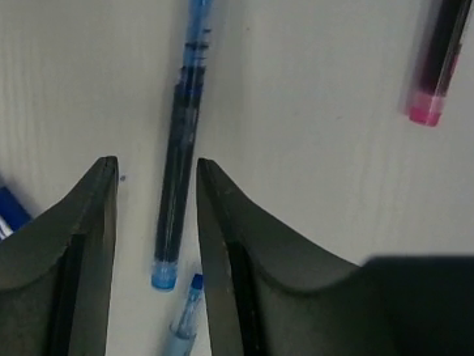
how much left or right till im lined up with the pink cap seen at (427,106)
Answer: right 9.1cm
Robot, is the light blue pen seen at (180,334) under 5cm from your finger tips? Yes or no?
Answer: no
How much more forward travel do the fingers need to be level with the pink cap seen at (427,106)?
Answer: 2.8cm
